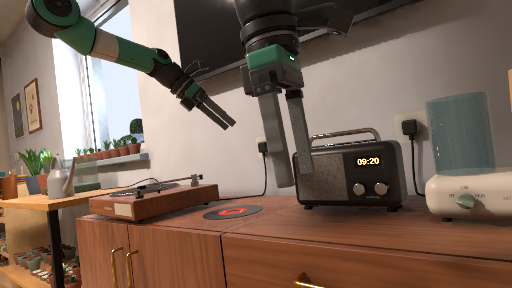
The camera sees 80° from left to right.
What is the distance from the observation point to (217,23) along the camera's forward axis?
1.155 m

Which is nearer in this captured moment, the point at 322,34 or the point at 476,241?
the point at 476,241

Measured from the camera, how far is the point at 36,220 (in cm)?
242.0

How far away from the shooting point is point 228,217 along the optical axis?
2.637ft

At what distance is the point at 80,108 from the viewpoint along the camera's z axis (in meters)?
2.533

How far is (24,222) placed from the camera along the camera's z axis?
236.0cm

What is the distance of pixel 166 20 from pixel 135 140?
29.07 inches

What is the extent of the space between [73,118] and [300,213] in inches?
94.08

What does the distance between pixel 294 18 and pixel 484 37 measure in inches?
24.59

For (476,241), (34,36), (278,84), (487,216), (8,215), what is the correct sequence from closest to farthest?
1. (278,84)
2. (476,241)
3. (487,216)
4. (8,215)
5. (34,36)

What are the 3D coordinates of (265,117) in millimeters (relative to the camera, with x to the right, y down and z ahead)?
(10, -27, 311)

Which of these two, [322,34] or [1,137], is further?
[1,137]

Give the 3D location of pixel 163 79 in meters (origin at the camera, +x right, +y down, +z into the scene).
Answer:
(-0.237, -0.165, 0.776)

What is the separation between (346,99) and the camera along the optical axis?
926 millimetres

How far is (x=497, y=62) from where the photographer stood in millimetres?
696

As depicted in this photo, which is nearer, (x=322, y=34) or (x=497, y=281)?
(x=497, y=281)

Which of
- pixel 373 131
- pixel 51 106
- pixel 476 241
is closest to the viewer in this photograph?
pixel 476 241

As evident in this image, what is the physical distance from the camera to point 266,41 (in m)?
0.329

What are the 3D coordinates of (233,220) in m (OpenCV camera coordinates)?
(-0.057, 0.194, 0.769)

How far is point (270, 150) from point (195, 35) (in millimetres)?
1063

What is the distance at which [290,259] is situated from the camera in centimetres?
53.8

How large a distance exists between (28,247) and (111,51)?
243.0 centimetres

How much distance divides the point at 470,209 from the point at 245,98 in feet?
2.740
